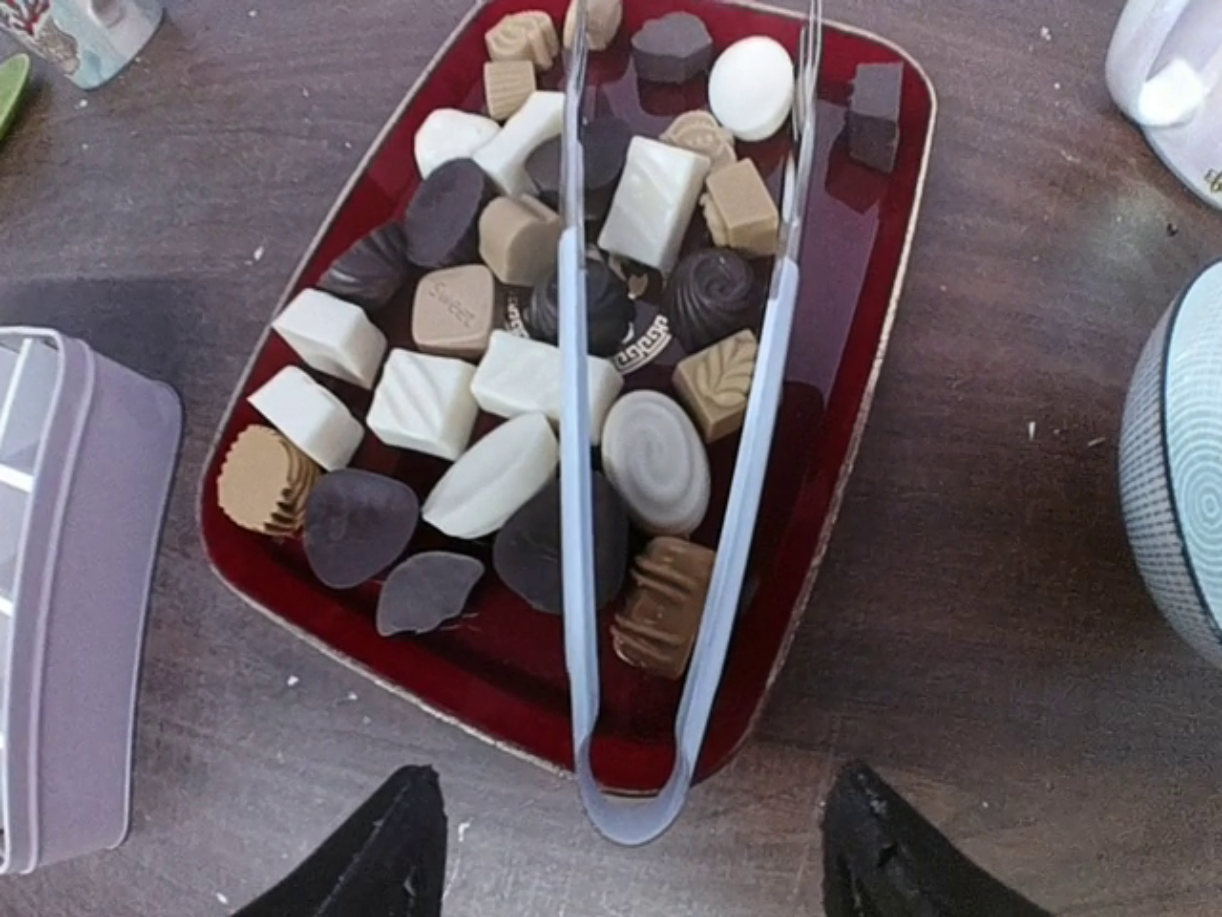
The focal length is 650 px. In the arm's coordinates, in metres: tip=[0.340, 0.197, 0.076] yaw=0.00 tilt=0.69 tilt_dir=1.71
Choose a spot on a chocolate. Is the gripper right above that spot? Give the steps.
Chocolate: at (363, 514)
Spot straight below the gripper: (659, 737)
Offset right in the image ≈ -0.072 m
Offset up in the image ≈ 0.056 m
Image right, in the arm's axes = (cos(yaw), sin(yaw)) = (cos(0.00), sin(0.00)) = (1.000, 0.000)
Image up, in the arm's axes = (-sin(yaw), cos(yaw)) = (0.000, 1.000)
Move = offset right × image right + offset up × image up = -0.072 × (1.000, 0.000) + 0.056 × (0.000, 1.000) = (-0.072, 0.056) m
New position = tip + move = (0.340, 0.197) + (-0.072, 0.056) = (0.268, 0.253) m
Distance to move = √((-0.072)² + 0.056²) = 0.091 m
Lined up (within 0.02 m)? 0.091 ≥ 0.02, so no
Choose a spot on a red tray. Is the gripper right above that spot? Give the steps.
Red tray: at (489, 677)
Spot straight below the gripper: (659, 737)
Offset right in the image ≈ -0.044 m
Offset up in the image ≈ 0.015 m
Image right, in the arm's axes = (cos(yaw), sin(yaw)) = (cos(0.00), sin(0.00)) = (1.000, 0.000)
Image up, in the arm's axes = (-sin(yaw), cos(yaw)) = (0.000, 1.000)
Move = offset right × image right + offset up × image up = -0.044 × (1.000, 0.000) + 0.015 × (0.000, 1.000) = (-0.044, 0.015) m
New position = tip + move = (0.340, 0.197) + (-0.044, 0.015) = (0.296, 0.212) m
Distance to move = √((-0.044)² + 0.015²) = 0.046 m
Lined up (within 0.02 m)? 0.046 ≥ 0.02, so no
